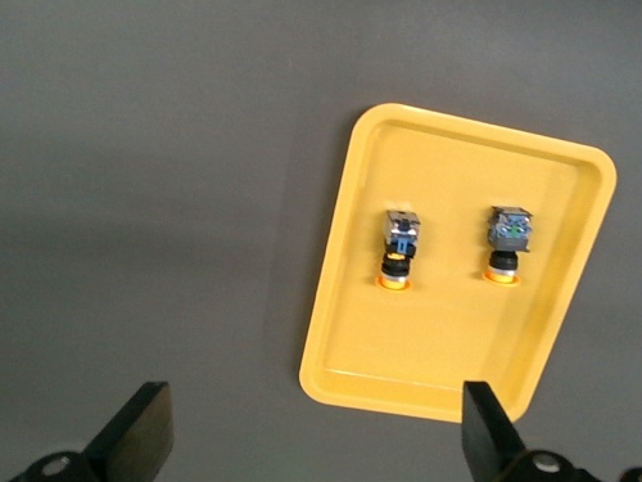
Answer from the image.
Estimate the camera's range to the point at (628, 462).

In camera coordinates, the point at (628, 462) has a depth of 63.4cm.

How far back from the lens is the point at (379, 34)?

Measured from the camera, the point at (379, 34) is 45.0cm away.

Judge whether the yellow tray seen at (439, 390) lies more than 82cm away from the camera. Yes or no?

No

